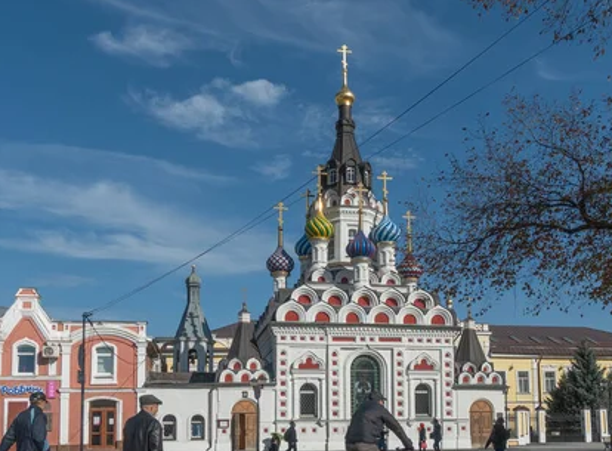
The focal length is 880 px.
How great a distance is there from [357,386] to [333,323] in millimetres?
3629

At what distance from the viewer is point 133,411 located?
1718 inches

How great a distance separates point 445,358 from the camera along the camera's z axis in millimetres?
48849

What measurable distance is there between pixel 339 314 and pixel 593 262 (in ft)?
98.9

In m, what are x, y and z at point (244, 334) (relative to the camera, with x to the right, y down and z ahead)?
(-3.51, 6.26, 50.43)

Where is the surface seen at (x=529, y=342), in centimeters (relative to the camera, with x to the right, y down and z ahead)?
(1776, 926, 6977)

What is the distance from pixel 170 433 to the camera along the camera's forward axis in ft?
147

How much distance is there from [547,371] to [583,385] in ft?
30.0

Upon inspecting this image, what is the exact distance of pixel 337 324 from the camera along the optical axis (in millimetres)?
47838

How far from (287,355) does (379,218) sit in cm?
1406

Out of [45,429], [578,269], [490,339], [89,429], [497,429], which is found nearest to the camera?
[45,429]

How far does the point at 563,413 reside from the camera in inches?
2305

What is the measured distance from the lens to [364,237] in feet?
172

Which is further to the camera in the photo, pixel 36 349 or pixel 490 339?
pixel 490 339

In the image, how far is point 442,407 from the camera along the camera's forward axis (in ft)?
158

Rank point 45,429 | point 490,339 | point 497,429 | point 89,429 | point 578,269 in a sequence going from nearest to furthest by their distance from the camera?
point 45,429 < point 578,269 < point 497,429 < point 89,429 < point 490,339

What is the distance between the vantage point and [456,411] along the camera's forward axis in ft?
159

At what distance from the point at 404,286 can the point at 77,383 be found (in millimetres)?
20809

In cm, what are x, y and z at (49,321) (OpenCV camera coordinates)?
(-1261, 473, 4344)

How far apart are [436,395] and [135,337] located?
16.6m

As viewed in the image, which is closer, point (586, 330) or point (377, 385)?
point (377, 385)

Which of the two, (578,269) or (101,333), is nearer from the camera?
(578,269)

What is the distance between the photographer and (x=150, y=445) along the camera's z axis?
9.88 m
